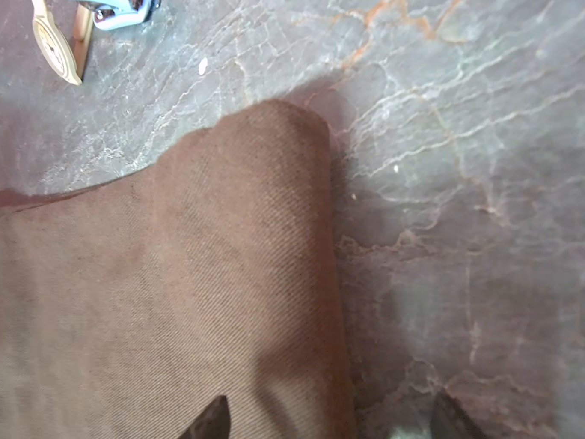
Operator: Teleop check — nudging the hand 8 centimetres forward, would it still be short of the cloth at pixel [153, 291]? Write 1 for yes and 0 for no.
Robot: 0
Operator: In the wrist camera image, what side-to-side and up-down translation aligns the tool tip with the cloth at pixel [153, 291], in cm? Roughly is fine. Tell me briefly.
Robot: Shift it 8 centimetres left and 1 centimetre up.
